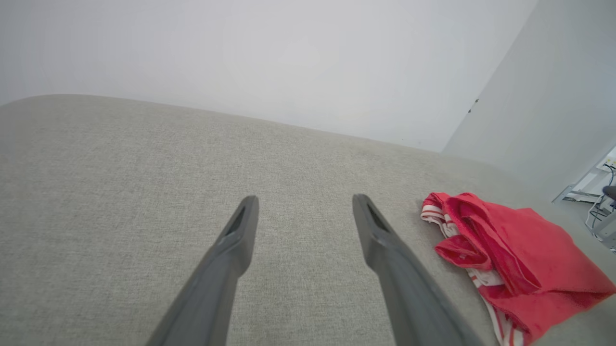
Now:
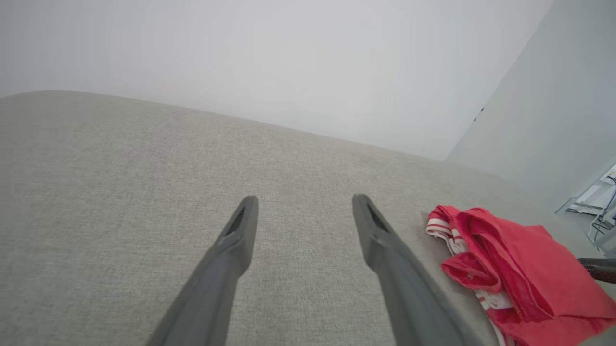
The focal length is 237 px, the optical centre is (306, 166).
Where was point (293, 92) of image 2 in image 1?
[290, 90]
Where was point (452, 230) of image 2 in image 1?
[444, 215]
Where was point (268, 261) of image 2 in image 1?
[273, 246]
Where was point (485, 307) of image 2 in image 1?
[477, 285]
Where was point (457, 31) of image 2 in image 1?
[449, 25]
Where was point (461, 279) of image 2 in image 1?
[454, 260]
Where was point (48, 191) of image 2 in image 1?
[64, 188]
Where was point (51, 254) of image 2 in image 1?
[72, 244]
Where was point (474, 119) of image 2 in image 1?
[469, 111]
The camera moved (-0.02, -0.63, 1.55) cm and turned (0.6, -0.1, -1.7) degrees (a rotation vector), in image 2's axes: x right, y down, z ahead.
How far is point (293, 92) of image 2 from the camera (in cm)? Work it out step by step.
Same point in image 1: (290, 90)
Lens distortion: small
With the camera's turn undone = (290, 90) rotated by (-0.6, 0.1, 1.7) degrees = (293, 92)
Disparity in x = 293 - 293 = 0 px, too small to triangulate
Estimated depth ~ 57.9 cm
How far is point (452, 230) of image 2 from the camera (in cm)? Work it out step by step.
Same point in image 1: (444, 215)
Lens distortion: small
With the camera's turn undone = (444, 215) rotated by (-0.6, 0.1, 1.7) degrees = (443, 222)
Disparity in x = 443 - 452 = -9 px, too small to triangulate
Estimated depth ~ 26.2 cm
